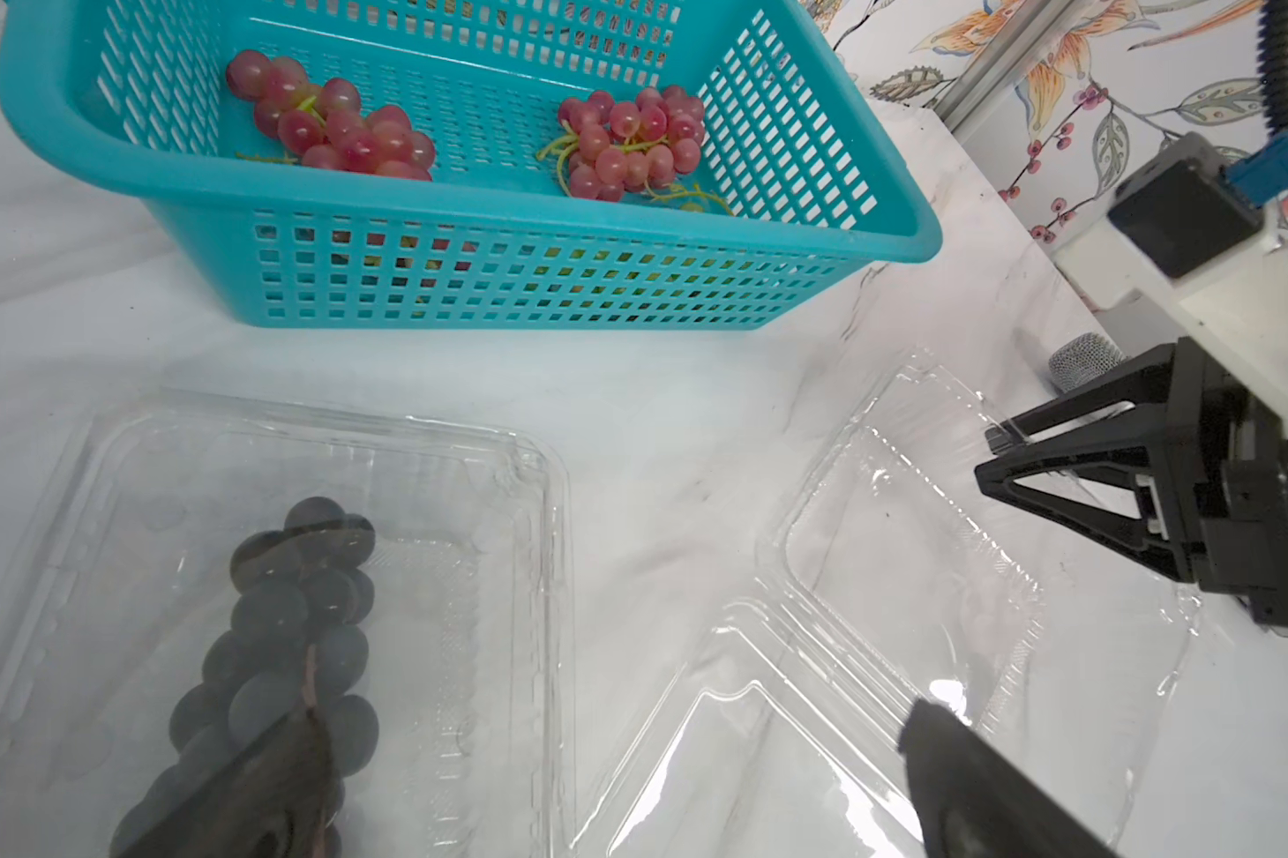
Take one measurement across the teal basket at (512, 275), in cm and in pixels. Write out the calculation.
True size ≈ 34.9 cm
Opposite edges: (3, 110), (868, 110)
Size in pixels = 868 - 3 = 865 px
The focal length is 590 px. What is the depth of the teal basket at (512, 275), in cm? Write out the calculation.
Distance = focal length × true size / size in pixels = 590 × 34.9 / 865 = 23.8 cm
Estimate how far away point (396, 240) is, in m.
0.198
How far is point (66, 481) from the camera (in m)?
0.193
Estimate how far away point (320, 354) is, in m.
0.249
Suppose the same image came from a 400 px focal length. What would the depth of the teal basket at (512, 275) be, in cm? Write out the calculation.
Distance = focal length × true size / size in pixels = 400 × 34.9 / 865 = 16.1 cm
